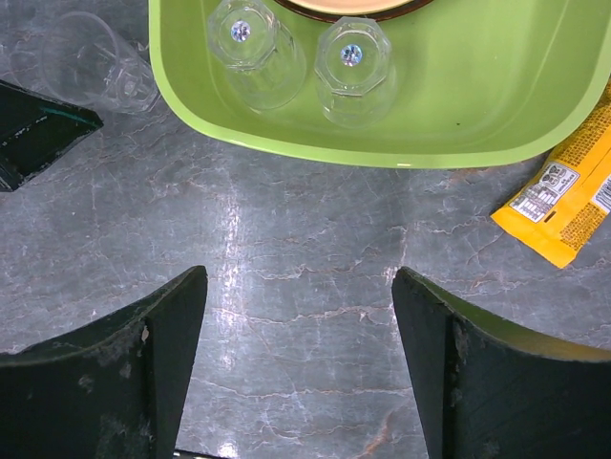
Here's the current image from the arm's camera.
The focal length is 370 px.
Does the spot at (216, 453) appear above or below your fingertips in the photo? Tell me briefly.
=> In the photo, the spot at (216, 453) is below the fingertips.
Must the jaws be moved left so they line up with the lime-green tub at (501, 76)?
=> no
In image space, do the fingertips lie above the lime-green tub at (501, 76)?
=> No.
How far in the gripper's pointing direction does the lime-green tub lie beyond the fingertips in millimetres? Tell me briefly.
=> Around 183mm forward.
